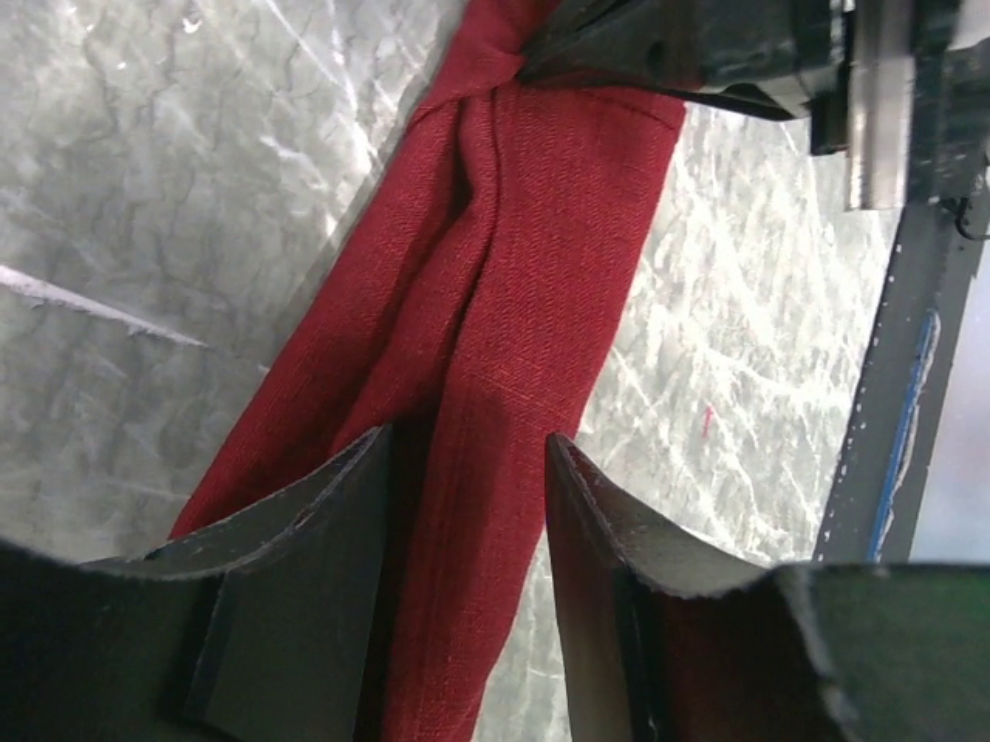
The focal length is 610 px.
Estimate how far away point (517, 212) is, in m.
0.174
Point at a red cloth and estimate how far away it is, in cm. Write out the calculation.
Pixel: (461, 320)
Edges: (320, 291), (572, 433)
Size in pixels = √((572 − 320)² + (433 − 291)²) = 289 px
Actual size ≈ 8.4 cm
Depth = focal length × actual size / size in pixels = 610 × 8.4 / 289 = 17.7 cm
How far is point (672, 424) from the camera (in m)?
0.252
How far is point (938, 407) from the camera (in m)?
0.415
